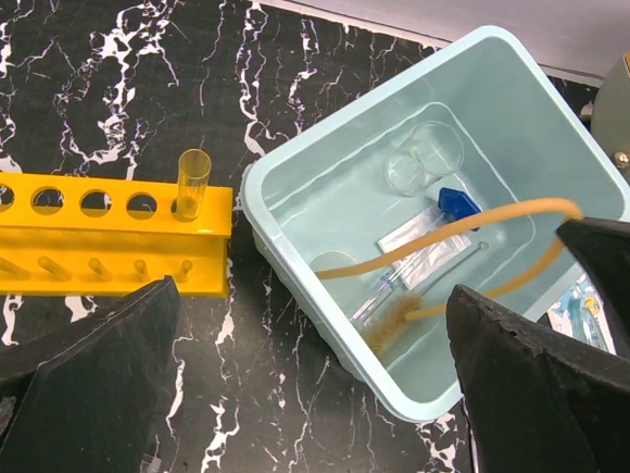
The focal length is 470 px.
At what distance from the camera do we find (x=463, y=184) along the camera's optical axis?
0.526 metres

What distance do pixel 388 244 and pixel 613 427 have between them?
41.9cm

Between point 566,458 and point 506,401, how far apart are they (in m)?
0.025

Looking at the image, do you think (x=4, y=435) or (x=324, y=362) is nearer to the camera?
(x=4, y=435)

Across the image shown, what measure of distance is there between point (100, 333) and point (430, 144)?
18.45 inches

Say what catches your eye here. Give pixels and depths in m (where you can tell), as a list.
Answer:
- thin brush [397, 320]: 0.457 m
- yellow rack [61, 234]
- pale blue bin [506, 75]: 0.425 m

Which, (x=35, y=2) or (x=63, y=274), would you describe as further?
(x=35, y=2)

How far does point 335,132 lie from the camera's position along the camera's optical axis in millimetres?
350

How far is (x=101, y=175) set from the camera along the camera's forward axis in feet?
1.417

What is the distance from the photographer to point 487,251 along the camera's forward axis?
1.685 feet

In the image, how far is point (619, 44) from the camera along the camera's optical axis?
57.4cm

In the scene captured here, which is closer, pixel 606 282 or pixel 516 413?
pixel 516 413

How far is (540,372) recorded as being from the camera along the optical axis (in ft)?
0.286

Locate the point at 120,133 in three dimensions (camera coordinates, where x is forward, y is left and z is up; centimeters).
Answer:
(44.5, 18.5, 9.8)

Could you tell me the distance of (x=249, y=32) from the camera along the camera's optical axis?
50.7 cm

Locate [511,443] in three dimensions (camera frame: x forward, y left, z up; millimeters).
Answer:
(101, -42, -45)

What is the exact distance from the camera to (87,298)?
0.405m

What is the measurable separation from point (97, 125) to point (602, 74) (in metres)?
0.630
